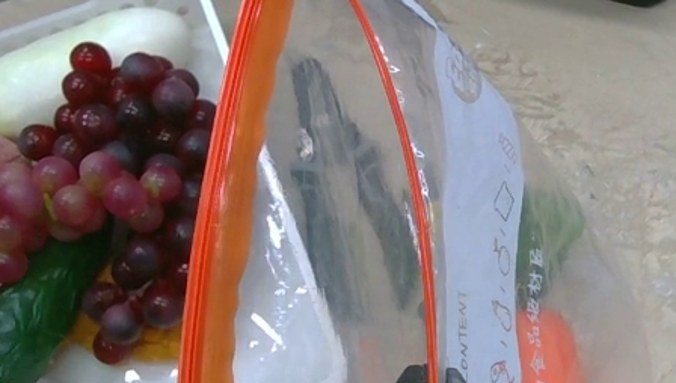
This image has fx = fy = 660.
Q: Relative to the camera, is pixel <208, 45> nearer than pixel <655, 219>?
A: No
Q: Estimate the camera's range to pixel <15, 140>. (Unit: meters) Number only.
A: 0.405
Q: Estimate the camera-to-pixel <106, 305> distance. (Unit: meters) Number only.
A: 0.347
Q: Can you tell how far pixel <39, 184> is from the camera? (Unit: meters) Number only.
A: 0.324
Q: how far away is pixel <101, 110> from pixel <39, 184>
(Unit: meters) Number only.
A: 0.053
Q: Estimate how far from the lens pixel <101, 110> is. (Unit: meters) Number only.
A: 0.357
